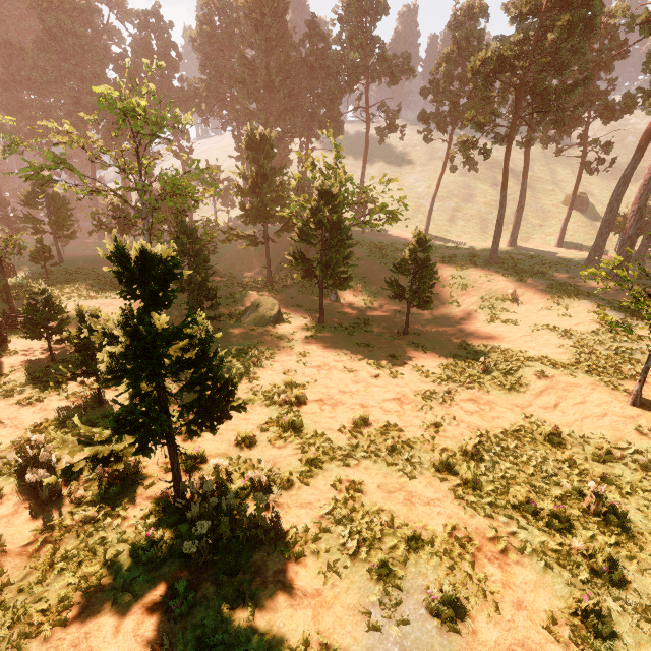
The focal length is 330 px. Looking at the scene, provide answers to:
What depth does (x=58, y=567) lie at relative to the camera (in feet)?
21.0

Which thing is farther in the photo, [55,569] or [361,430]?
[361,430]

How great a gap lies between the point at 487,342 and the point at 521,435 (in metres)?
9.01

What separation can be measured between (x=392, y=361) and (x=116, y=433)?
12.7 m

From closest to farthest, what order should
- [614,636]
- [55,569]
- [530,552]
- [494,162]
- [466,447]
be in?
[614,636], [55,569], [530,552], [466,447], [494,162]

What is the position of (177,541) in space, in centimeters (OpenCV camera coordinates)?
(-307, 448, 674)

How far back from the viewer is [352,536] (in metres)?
7.00

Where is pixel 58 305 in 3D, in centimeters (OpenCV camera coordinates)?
(-1166, -87, 1422)

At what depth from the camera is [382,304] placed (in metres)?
27.0

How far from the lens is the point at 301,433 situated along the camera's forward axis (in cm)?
1053

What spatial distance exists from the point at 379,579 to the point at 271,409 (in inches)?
264

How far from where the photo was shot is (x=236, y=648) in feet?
16.9

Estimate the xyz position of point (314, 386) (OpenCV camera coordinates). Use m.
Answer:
(-0.45, 2.54, 13.65)

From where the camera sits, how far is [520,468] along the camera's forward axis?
9203mm

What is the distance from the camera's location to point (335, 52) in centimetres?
3997

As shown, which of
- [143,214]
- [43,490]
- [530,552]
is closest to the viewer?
[530,552]

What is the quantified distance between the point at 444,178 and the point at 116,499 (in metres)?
70.8

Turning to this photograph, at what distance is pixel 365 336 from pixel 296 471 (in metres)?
11.6

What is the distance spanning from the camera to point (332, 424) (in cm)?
1107

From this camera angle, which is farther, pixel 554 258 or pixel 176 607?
pixel 554 258

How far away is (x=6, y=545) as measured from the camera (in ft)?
21.3

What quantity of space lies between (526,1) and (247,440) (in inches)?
1379

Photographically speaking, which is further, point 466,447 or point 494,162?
point 494,162
